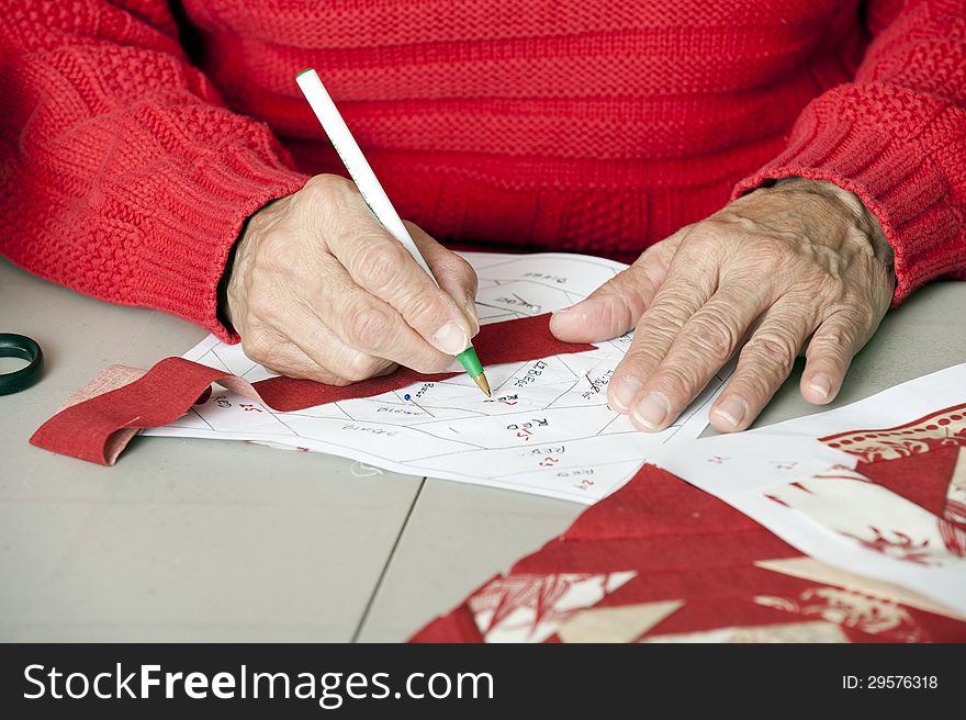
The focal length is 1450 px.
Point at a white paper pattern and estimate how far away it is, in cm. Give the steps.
Pixel: (457, 419)
Edges: (145, 432), (720, 384)
Apparent size = √((720 − 145)² + (432 − 384)²) = 577 px
Physical size ≈ 20.8 cm
Depth = focal length × physical size ÷ apparent size = 1450 × 20.8 ÷ 577 = 52.3 cm
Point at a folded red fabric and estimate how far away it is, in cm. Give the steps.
Pixel: (280, 393)
Edges: (34, 432), (592, 345)
Apparent size = √((592 − 34)² + (432 − 345)²) = 565 px
Physical size ≈ 20.7 cm
Depth = focal length × physical size ÷ apparent size = 1450 × 20.7 ÷ 565 = 53.1 cm
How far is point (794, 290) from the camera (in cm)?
56.7
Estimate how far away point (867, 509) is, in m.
0.47
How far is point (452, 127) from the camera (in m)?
0.70
